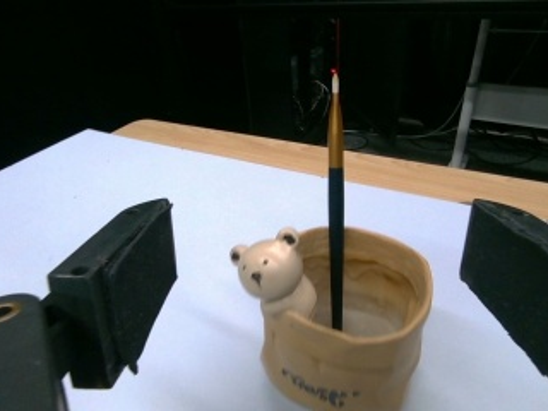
Prompt: Work out how far the surface at <538, 261> is from the camera's viewpoint.
Response: 72 mm.

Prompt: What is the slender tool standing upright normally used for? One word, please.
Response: Painting

Prompt: What's the 3D distance the little bear at pixel <271, 273> to the thin brush at pixel <336, 206>?
Response: 54 mm.

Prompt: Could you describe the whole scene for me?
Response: A tan pot with a small bear figure on its rim sits on a white surface with a wooden edge, and a slim dark-handled paintbrush stands upright inside it. Black gripper fingers come in from the left and right sides. The background is dark, with some cables and a grey metal frame visible.

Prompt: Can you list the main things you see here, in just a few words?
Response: Paintbrush, bear-decorated pot, table, black gripper fingers

